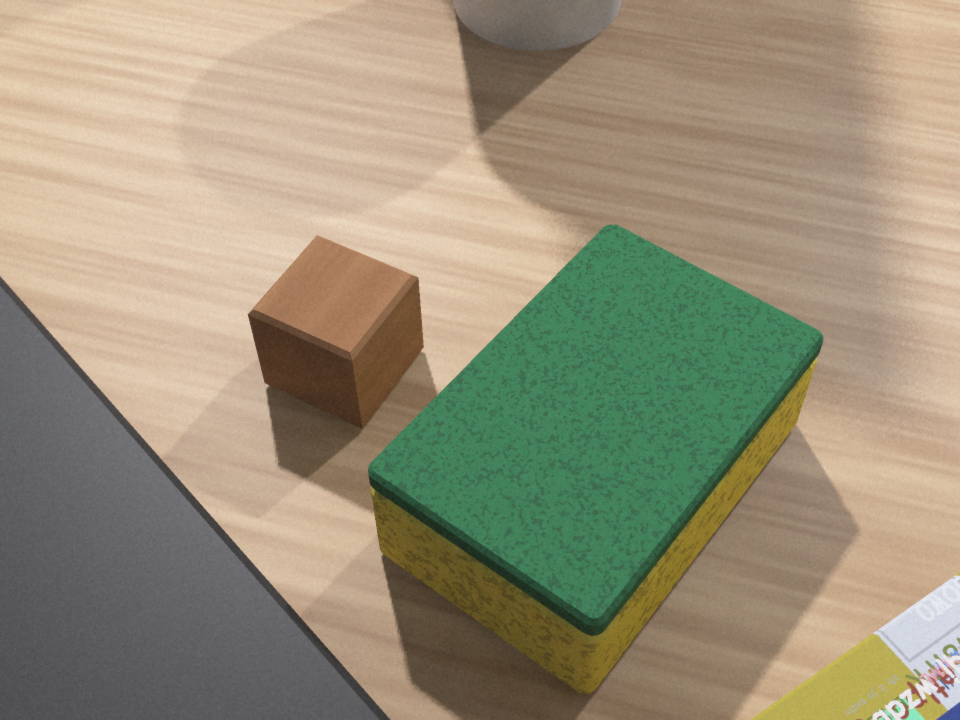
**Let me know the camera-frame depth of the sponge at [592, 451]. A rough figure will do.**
246 millimetres

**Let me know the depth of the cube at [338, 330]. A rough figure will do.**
272 millimetres

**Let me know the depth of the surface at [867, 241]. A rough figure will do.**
325 millimetres

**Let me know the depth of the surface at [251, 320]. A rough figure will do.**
278 millimetres

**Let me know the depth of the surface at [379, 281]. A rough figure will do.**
281 millimetres

